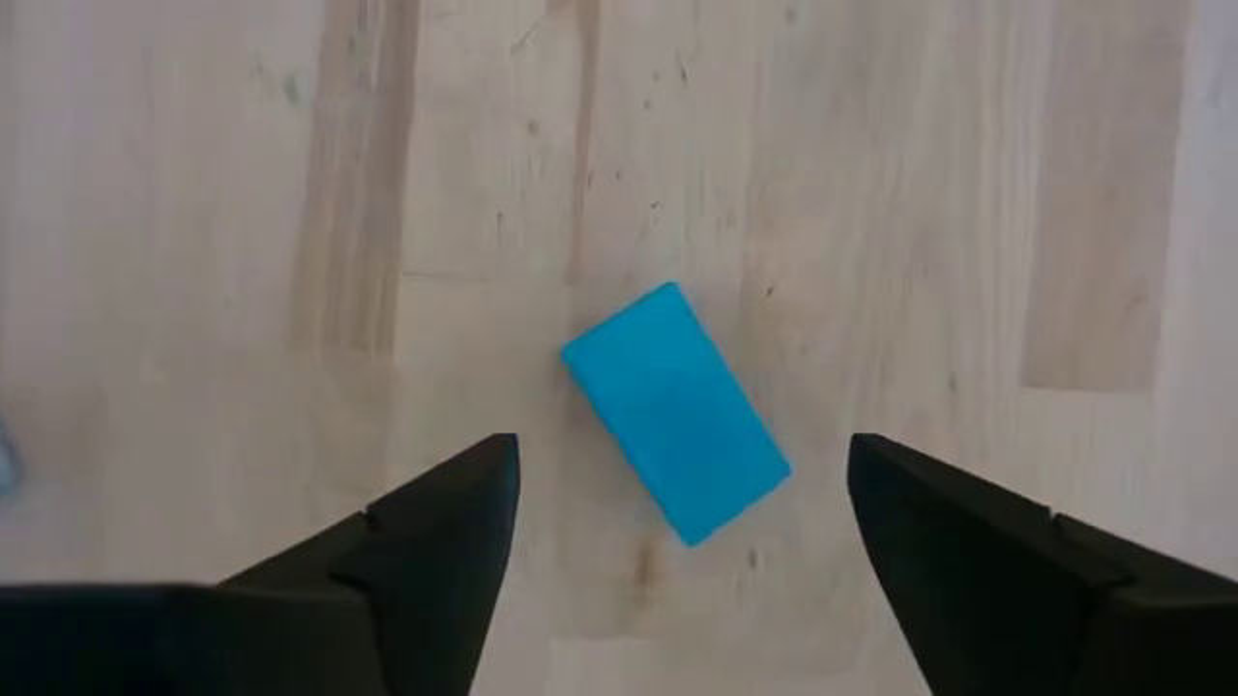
How long is it, the light-blue flat block? around 6.2cm
Looking at the light-blue flat block, how wide is it? around 3.5cm
camera to the light-blue flat block distance pls around 16.2cm
